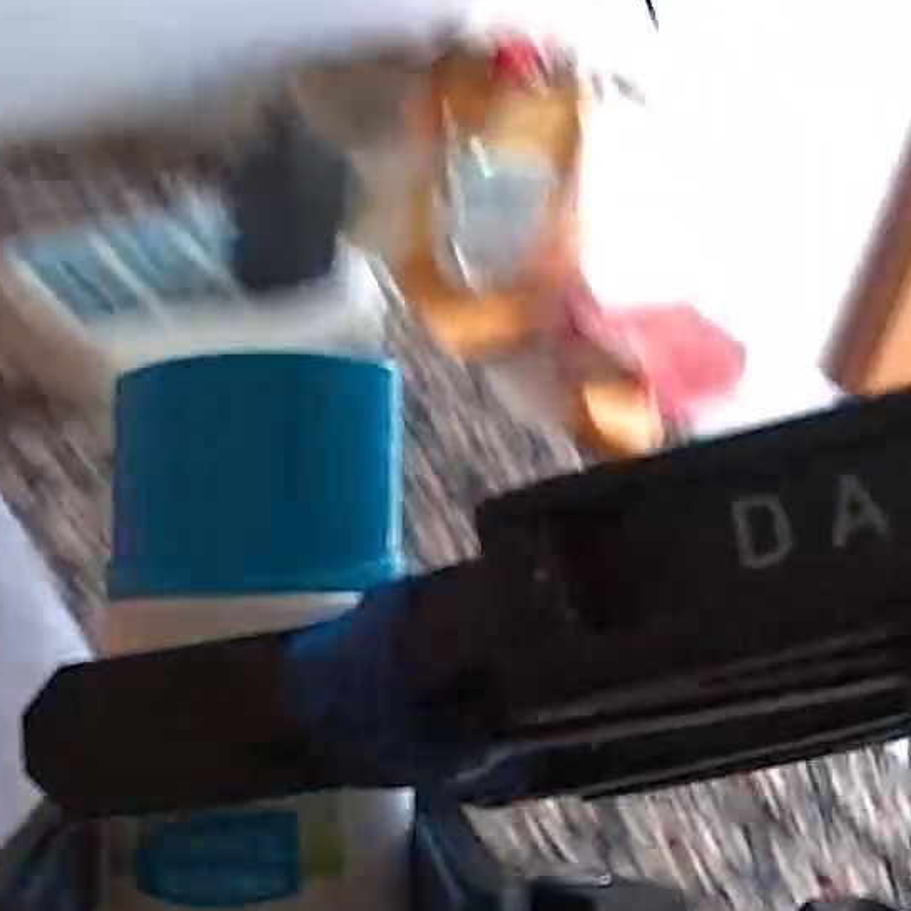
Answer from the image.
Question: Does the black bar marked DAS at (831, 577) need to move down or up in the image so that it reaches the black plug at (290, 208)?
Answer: up

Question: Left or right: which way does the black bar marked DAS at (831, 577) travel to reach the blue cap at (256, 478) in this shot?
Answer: left

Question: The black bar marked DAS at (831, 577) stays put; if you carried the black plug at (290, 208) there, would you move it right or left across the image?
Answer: right

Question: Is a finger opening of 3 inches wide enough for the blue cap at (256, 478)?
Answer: yes

